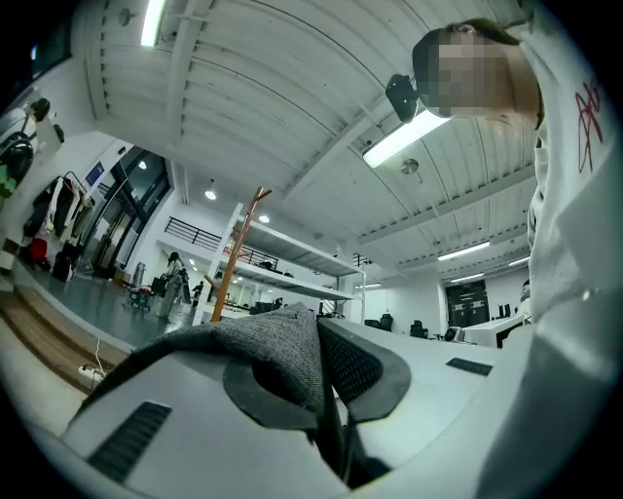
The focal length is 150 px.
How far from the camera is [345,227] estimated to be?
3072 mm

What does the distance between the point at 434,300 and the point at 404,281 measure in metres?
1.293

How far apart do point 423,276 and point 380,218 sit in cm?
357.9

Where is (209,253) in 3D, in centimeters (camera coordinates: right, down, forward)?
(-461.3, 26.4, 591.2)

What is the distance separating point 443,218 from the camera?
7.168ft

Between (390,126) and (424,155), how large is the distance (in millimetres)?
693

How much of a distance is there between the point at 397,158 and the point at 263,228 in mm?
1825

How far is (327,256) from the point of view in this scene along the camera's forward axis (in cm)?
187.3

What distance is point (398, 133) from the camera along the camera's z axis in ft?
3.285

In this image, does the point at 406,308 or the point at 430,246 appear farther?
the point at 406,308

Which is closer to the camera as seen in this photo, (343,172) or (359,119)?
(359,119)

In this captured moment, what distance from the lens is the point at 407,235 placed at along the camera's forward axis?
2.929 metres

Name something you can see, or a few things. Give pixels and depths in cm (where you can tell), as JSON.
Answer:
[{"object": "grey fabric", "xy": [277, 347]}, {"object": "coat rack", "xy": [230, 266], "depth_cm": 57.4}]

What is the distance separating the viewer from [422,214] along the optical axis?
87.96 inches

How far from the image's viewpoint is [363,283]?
7.182 feet

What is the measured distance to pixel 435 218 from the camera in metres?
2.057

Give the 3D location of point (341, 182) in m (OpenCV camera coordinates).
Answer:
(0.441, -0.968, 2.048)

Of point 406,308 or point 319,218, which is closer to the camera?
point 319,218
